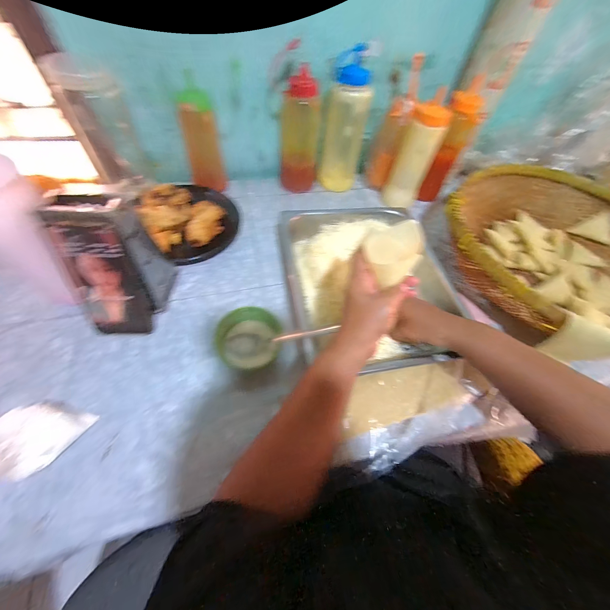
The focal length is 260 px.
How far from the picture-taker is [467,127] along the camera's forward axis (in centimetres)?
53.5

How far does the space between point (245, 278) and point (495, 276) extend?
1.332 feet

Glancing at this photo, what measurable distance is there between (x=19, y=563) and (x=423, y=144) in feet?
2.664

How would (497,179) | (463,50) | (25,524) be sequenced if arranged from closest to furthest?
(25,524) < (463,50) < (497,179)

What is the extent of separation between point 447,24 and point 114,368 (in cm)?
84.1

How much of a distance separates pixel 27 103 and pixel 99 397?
54.1 centimetres

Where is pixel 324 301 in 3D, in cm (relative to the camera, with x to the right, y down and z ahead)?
(3.1, -0.7, 42.9)

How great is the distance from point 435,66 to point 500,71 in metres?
0.125

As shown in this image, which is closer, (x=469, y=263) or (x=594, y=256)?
(x=469, y=263)

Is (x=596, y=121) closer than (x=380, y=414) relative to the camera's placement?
No

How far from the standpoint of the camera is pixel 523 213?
1.906ft

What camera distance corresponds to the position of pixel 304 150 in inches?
22.40

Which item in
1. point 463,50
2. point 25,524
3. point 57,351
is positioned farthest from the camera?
point 463,50

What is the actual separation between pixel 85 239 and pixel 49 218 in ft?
0.116

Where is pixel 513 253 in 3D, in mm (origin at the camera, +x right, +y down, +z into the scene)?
(420, -104, 525)

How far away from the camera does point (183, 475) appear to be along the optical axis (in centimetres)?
30.1

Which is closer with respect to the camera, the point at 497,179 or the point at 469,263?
the point at 469,263

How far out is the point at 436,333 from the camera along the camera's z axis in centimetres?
33.3

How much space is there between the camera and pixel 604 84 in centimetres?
54.9

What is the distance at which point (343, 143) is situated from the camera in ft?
1.836

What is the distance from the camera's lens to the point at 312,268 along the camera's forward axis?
0.448m

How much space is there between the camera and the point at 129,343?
0.384 meters

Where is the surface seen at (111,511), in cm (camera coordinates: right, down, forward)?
(-20.7, 22.2, 28.0)
